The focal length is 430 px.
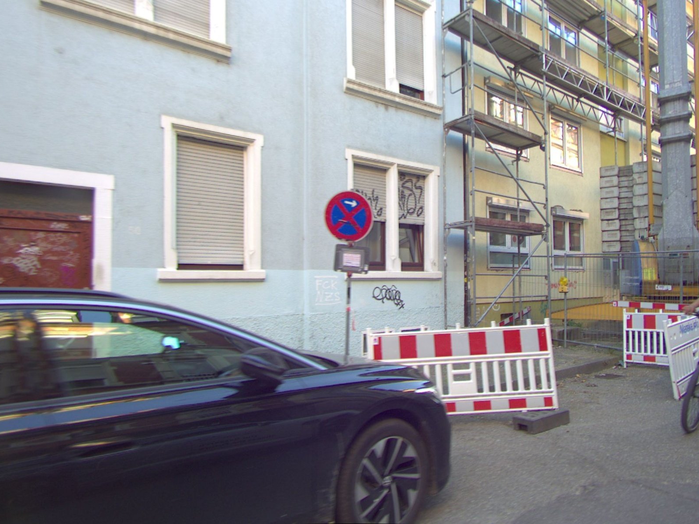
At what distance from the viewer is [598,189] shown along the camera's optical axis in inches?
460

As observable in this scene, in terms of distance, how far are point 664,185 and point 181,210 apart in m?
9.62

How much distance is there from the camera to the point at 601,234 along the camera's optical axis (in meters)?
11.6

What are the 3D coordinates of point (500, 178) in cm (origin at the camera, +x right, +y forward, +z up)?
(371, 1053, 198)

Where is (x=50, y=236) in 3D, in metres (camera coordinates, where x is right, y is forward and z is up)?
(-3.81, 5.57, 0.31)

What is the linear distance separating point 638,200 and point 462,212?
5.38m

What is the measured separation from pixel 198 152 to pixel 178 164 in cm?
35

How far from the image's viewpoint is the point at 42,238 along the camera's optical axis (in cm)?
548

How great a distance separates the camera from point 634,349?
26.0ft

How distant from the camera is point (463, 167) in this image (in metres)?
9.57

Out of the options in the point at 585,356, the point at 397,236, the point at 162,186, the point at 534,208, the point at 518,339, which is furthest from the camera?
the point at 534,208

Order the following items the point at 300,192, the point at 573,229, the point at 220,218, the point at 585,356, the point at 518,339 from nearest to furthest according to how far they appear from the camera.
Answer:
the point at 518,339, the point at 220,218, the point at 300,192, the point at 585,356, the point at 573,229

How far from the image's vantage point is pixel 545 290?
964cm

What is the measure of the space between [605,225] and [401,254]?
635 cm

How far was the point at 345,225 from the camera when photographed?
16.6ft

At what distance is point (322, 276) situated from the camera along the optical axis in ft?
24.3

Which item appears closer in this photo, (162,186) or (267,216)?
(162,186)

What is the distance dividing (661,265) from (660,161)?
217 centimetres

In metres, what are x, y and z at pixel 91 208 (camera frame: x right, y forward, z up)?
(-3.32, 5.60, 0.66)

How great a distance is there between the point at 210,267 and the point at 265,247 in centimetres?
96

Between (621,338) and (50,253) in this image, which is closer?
(50,253)

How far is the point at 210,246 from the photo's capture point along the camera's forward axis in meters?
6.64
